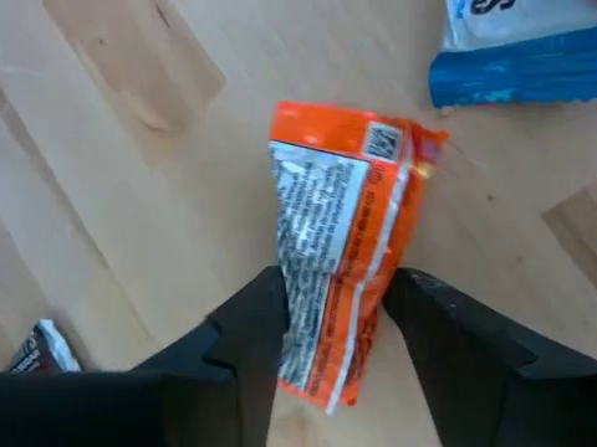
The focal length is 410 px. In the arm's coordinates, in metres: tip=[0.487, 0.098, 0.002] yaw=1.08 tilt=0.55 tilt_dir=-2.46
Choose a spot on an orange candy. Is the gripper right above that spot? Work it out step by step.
Orange candy: at (336, 354)
Where the gripper would land: (353, 289)
Gap right in the picture ~ 0.002 m
Gap up in the picture ~ -0.012 m
Picture right, in the arm's axes = (cos(yaw), sin(yaw)) = (cos(1.08), sin(1.08)) = (0.471, 0.882)
Picture up, in the arm's axes = (-sin(yaw), cos(yaw)) = (-0.882, 0.471)
Move = gap right * picture right + gap up * picture up = 0.002 * (0.471, 0.882) + (-0.012) * (-0.882, 0.471) = (0.012, -0.004) m
Goal = tip + move = (0.487, 0.098) + (0.012, -0.004) = (0.499, 0.094) m
Distance to move = sqrt(0.012**2 + (-0.004)**2) = 0.013 m
Lined up (within 0.02 m)? 0.013 < 0.02, so yes
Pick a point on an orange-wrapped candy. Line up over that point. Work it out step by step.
Orange-wrapped candy: at (340, 211)
Where the gripper would land: (353, 289)
Gap right in the picture ~ 0.003 m
Gap up in the picture ~ 0.023 m
Picture right, in the arm's axes = (cos(yaw), sin(yaw)) = (cos(1.08), sin(1.08)) = (0.471, 0.882)
Picture up, in the arm's axes = (-sin(yaw), cos(yaw)) = (-0.882, 0.471)
Move = gap right * picture right + gap up * picture up = 0.003 * (0.471, 0.882) + 0.023 * (-0.882, 0.471) = (-0.019, 0.013) m
Goal = tip + move = (0.487, 0.098) + (-0.019, 0.013) = (0.468, 0.111) m
Distance to move = sqrt((-0.019)**2 + 0.013**2) = 0.023 m
Lined up before the move (within 0.02 m)? 0.023 >= 0.02, so no
